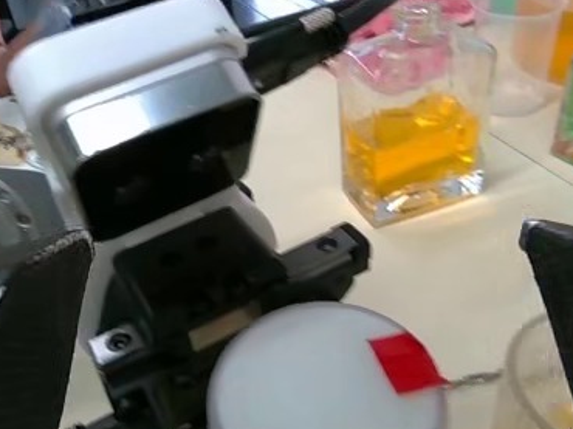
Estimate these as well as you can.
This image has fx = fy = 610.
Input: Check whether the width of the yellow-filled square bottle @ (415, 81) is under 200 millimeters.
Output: yes
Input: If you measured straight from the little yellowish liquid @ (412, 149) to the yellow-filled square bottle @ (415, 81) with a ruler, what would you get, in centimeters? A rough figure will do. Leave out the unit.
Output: 5
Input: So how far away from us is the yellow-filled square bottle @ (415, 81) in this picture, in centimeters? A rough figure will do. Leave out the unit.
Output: 39
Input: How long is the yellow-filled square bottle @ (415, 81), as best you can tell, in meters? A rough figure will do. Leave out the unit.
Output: 0.14
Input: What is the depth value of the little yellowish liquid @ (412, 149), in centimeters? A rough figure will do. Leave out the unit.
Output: 41
